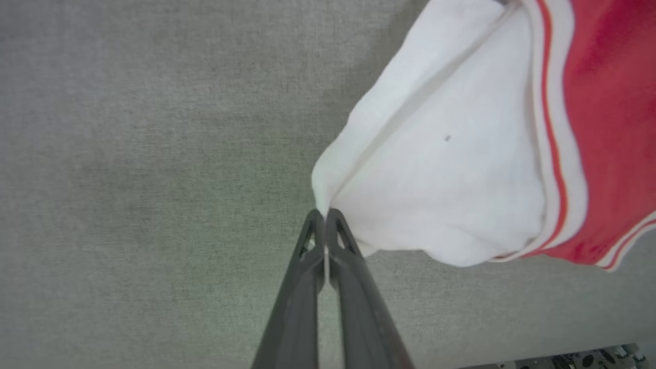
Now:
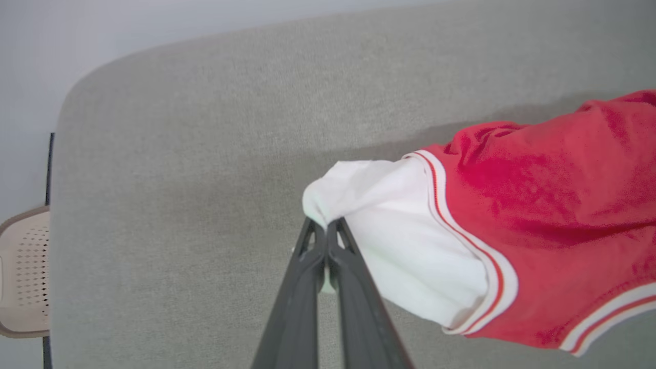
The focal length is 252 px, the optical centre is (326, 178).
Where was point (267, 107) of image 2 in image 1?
out of view
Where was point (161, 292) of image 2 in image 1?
[83, 79]
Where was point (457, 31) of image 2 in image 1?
out of view
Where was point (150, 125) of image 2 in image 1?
out of view
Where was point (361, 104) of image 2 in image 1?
out of view
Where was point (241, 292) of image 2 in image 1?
[217, 85]
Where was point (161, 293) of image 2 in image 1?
[83, 81]
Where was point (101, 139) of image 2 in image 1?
out of view
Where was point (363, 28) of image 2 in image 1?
out of view
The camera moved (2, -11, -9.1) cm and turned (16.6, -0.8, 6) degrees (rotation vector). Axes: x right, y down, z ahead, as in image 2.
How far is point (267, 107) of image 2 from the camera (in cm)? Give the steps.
Same point in image 1: out of view, so can't triangulate
Estimated depth ≈ 28.0 cm
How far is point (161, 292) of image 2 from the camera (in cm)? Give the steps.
Same point in image 1: (83, 79)
Lens distortion: too large to triangulate
Estimated depth ≈ 23.5 cm
